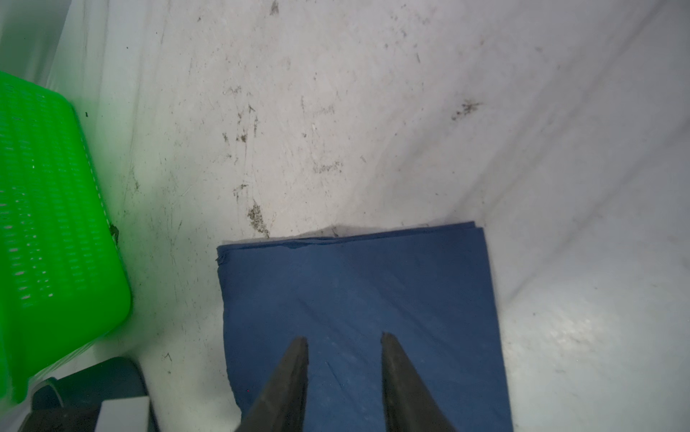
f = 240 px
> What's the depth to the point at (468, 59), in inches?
Somewhere near 4.6 in.
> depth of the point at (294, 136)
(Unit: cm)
Roughly 16.8 cm.
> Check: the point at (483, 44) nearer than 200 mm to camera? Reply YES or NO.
YES.
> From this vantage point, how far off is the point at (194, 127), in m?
Close to 0.217 m.
